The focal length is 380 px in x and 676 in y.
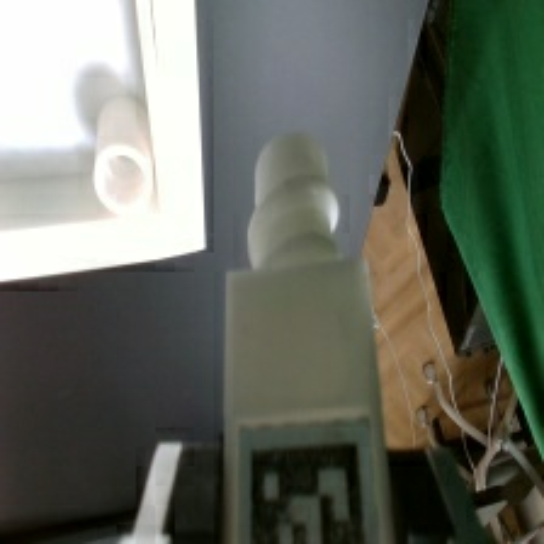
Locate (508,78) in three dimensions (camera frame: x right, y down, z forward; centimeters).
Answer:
(26.7, -12.2, 44.1)

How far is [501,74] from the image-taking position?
0.453m

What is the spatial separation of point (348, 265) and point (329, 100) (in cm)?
20.8

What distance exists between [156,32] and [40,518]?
46.3 centimetres

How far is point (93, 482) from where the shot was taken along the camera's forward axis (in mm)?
477

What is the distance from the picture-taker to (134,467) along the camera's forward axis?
481 millimetres

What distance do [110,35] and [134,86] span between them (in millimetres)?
22

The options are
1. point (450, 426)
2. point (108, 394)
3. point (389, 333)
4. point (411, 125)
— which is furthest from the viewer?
point (450, 426)

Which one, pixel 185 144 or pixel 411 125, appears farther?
pixel 411 125

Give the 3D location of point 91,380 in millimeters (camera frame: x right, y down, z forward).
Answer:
(-180, 62, 375)

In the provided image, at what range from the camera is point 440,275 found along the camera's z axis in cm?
124.6

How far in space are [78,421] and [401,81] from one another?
1.194 feet

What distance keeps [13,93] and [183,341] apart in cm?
19.2

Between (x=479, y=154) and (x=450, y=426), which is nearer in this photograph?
(x=479, y=154)

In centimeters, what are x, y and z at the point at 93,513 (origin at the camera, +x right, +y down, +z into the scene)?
(-24.7, 18.7, 52.1)

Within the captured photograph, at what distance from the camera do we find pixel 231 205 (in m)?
0.301

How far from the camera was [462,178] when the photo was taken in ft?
1.791

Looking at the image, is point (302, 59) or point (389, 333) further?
point (389, 333)

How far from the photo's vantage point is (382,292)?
6.151ft

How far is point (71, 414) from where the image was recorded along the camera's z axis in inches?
15.58

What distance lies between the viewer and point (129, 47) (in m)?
0.221

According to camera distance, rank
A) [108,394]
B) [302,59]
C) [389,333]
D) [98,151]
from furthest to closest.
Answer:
[389,333]
[108,394]
[302,59]
[98,151]
